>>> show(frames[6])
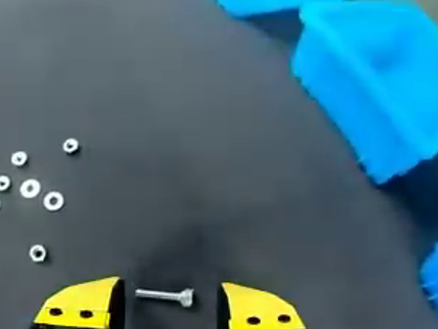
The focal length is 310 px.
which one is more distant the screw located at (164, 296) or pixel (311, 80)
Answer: Pixel (311, 80)
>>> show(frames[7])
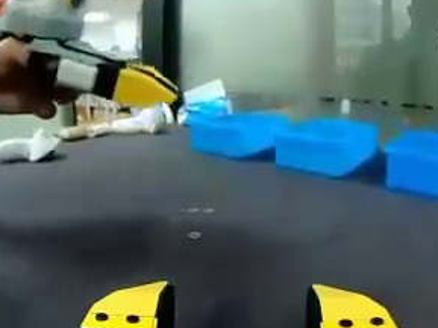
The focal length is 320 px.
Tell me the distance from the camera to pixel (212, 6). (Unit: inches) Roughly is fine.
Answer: 34 inches
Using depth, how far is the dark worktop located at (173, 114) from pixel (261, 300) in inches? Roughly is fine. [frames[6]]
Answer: 5 inches
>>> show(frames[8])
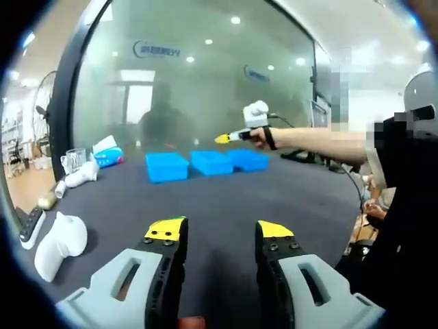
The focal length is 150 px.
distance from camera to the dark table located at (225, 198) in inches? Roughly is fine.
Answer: 13 inches
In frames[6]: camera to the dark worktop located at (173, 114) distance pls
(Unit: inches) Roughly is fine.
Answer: 7 inches
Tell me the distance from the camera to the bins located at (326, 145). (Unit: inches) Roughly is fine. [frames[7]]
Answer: 16 inches
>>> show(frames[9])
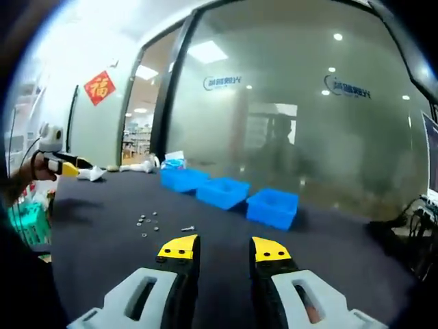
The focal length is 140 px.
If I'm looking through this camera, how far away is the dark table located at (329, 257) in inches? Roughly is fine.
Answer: 7 inches
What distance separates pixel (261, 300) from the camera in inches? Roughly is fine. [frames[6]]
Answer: 4 inches
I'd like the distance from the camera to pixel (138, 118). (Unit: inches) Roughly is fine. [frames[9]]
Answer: 60 inches
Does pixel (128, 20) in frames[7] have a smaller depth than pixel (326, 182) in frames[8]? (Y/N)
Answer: N
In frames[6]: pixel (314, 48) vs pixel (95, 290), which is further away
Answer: Pixel (314, 48)
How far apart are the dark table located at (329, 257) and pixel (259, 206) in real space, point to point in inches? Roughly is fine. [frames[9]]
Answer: 8 inches
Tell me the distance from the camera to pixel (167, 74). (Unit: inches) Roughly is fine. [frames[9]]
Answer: 33 inches
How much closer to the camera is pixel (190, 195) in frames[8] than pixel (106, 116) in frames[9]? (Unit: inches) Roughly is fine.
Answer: 33 inches
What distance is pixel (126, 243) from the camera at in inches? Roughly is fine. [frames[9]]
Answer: 7 inches
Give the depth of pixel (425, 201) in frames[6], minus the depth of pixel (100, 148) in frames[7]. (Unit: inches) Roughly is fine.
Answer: -17 inches
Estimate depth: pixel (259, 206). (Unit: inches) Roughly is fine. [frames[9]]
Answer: 13 inches
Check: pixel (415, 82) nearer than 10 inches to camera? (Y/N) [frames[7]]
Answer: N
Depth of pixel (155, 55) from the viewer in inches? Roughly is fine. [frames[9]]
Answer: 46 inches
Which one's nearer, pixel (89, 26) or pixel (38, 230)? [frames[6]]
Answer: Pixel (38, 230)
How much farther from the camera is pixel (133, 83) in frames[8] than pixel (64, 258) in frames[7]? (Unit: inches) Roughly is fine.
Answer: 10 inches
